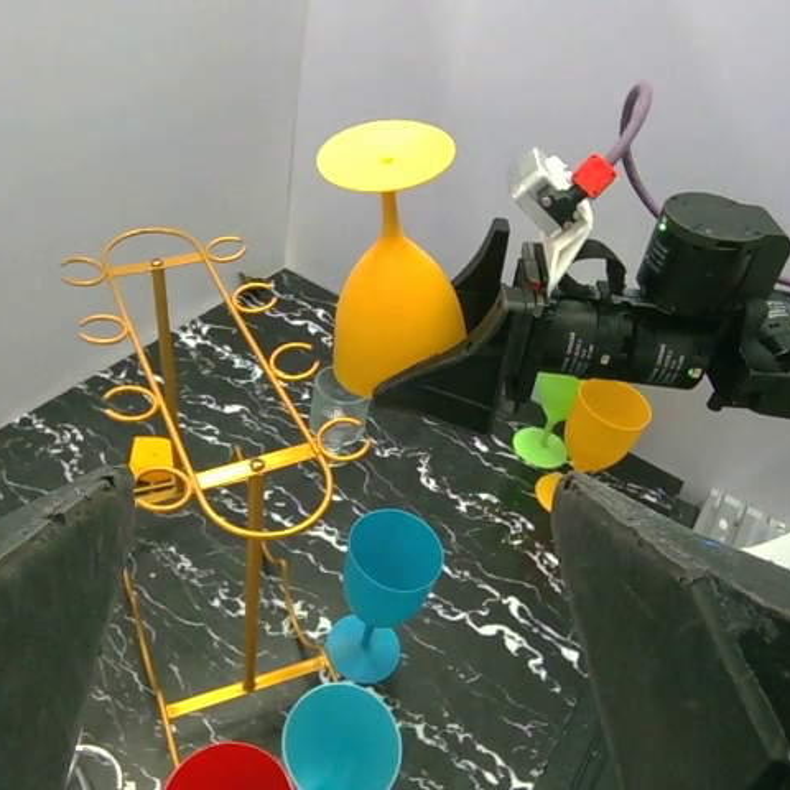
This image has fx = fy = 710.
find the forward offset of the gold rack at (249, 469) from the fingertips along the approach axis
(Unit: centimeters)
Roughly 16 centimeters ahead of the tips.
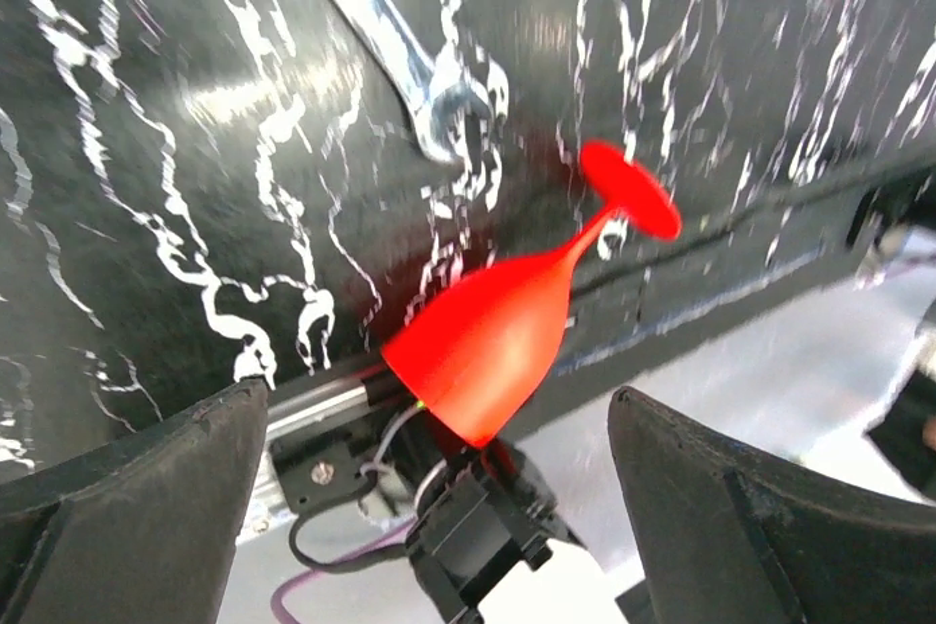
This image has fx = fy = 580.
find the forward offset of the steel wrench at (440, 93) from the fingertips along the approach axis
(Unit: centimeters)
Roughly 19 centimeters ahead of the tips.
